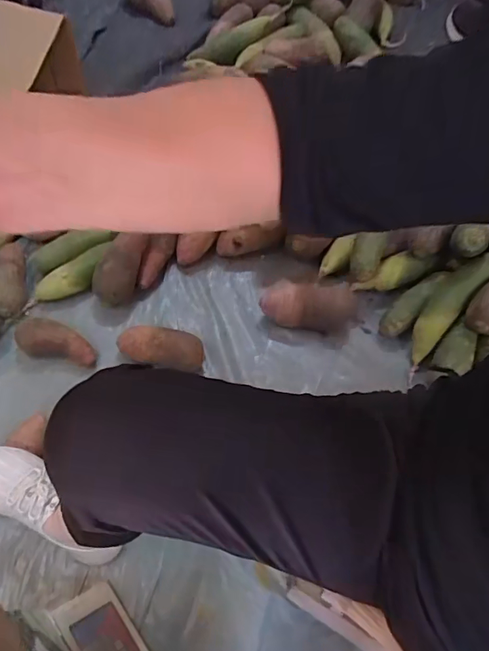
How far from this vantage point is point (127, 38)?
1.307 m

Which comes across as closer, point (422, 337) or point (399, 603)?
point (399, 603)

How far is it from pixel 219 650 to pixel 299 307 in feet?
1.720

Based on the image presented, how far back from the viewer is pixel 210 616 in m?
0.626

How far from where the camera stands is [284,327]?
0.880 m

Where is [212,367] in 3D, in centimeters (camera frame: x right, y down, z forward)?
(-5.9, 7.7, 84.0)

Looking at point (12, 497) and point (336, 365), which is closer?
point (12, 497)

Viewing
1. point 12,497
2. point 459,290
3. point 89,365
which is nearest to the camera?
point 12,497

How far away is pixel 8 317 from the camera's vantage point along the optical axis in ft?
2.704

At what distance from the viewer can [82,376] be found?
775 mm

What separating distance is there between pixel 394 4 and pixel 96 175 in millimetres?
1427

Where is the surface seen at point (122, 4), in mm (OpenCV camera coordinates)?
(-322, -815, 1327)

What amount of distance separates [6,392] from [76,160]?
2.156ft

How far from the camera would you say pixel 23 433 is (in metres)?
0.694

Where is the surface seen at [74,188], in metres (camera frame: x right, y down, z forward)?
(-0.081, -0.064, 0.230)

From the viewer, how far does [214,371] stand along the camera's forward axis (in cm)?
84.3

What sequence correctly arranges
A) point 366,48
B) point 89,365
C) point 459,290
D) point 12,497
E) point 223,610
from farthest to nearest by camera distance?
point 366,48, point 459,290, point 89,365, point 223,610, point 12,497

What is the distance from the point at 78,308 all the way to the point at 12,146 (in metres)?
0.685

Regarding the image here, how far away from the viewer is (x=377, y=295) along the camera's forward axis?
927mm

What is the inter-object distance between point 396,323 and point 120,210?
0.686 m

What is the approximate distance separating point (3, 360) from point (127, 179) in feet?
2.207

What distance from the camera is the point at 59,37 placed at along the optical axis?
3.424ft

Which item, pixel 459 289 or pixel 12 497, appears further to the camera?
pixel 459 289
